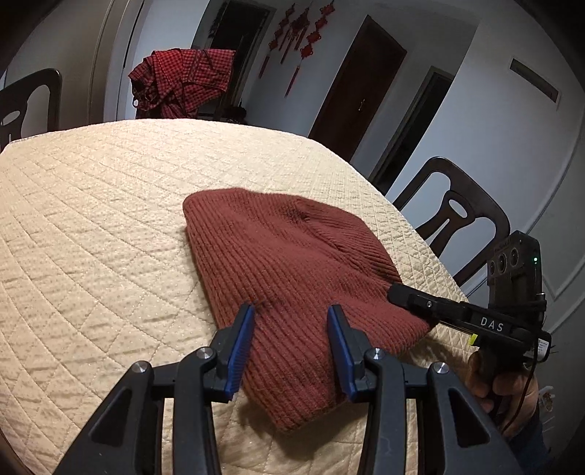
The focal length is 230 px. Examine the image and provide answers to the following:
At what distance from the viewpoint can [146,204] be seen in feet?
0.637

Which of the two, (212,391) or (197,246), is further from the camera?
(197,246)

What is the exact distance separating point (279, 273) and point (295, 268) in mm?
13

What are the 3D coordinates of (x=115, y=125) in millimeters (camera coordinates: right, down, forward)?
(-332, -243, 287)

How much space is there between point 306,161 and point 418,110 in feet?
8.942

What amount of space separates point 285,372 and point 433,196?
124.4 centimetres

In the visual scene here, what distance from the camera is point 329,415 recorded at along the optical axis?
12.1 cm

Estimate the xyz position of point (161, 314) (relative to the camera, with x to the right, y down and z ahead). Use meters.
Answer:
(-0.086, 0.043, 0.132)

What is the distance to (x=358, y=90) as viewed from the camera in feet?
6.684

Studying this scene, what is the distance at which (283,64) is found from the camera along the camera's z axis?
82.29 inches

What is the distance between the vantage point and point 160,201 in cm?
20.5

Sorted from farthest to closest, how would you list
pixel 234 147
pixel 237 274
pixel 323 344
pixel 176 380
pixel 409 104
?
pixel 409 104 → pixel 234 147 → pixel 237 274 → pixel 323 344 → pixel 176 380

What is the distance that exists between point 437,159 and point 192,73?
981 mm

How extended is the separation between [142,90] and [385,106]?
2.744m

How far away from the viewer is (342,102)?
208.1cm

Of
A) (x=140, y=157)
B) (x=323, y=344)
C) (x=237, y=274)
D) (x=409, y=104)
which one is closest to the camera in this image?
(x=323, y=344)

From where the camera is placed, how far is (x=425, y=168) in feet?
2.058

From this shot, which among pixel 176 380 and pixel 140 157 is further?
pixel 140 157

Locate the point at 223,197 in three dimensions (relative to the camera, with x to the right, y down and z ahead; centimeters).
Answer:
(-5.9, -5.0, 19.8)

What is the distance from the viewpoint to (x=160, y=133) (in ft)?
1.011

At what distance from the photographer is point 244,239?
16.2 cm

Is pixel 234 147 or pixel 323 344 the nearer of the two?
pixel 323 344

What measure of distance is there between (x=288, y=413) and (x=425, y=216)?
49.66 inches
